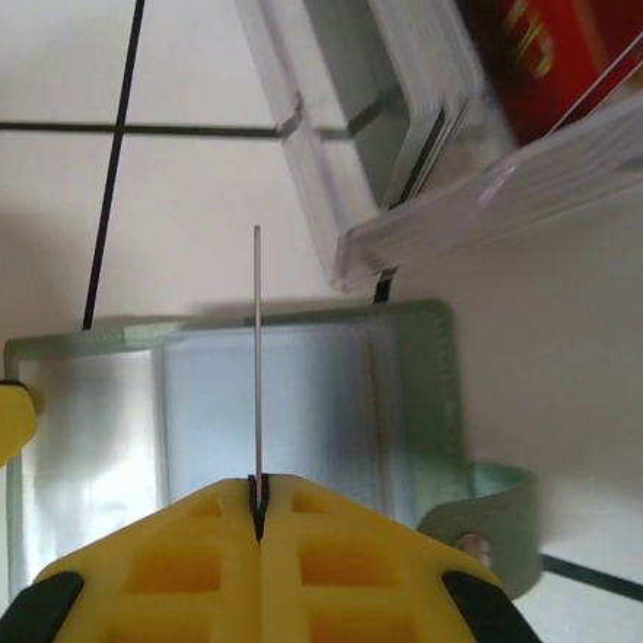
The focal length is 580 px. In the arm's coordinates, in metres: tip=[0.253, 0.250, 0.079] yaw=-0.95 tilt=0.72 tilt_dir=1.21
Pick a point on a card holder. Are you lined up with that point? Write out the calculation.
Card holder: pixel (336, 395)
Spot straight below the gripper: (368, 455)
Error right in the picture ≈ -0.008 m
Error up in the picture ≈ 0.016 m
Picture right, in the arm's axes = (cos(yaw), sin(yaw)) = (cos(-0.95), sin(-0.95)) = (0.582, -0.813)
Picture up, in the arm's axes = (-sin(yaw), cos(yaw)) = (0.813, 0.582)
Move = error right * picture right + error up * picture up = -0.008 * (0.582, -0.813) + 0.016 * (0.813, 0.582) = (0.008, 0.016) m
Goal = tip + move = (0.253, 0.250) + (0.008, 0.016) = (0.261, 0.266) m
Length of the move = sqrt(0.008^2 + 0.016^2) = 0.018 m
Lined up (within 0.02 m)? 0.018 < 0.02, so yes
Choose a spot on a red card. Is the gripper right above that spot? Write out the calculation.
Red card: pixel (540, 16)
Spot straight below the gripper: (368, 455)
Error right in the picture ≈ 0.047 m
Error up in the picture ≈ 0.086 m
Picture right, in the arm's axes = (cos(yaw), sin(yaw)) = (cos(-0.95), sin(-0.95)) = (0.582, -0.813)
Picture up, in the arm's axes = (-sin(yaw), cos(yaw)) = (0.813, 0.582)
Move = error right * picture right + error up * picture up = 0.047 * (0.582, -0.813) + 0.086 * (0.813, 0.582) = (0.097, 0.012) m
Goal = tip + move = (0.253, 0.250) + (0.097, 0.012) = (0.350, 0.262) m
Length of the move = sqrt(0.097^2 + 0.012^2) = 0.098 m
Lined up (within 0.02 m)? 0.098 >= 0.02, so no
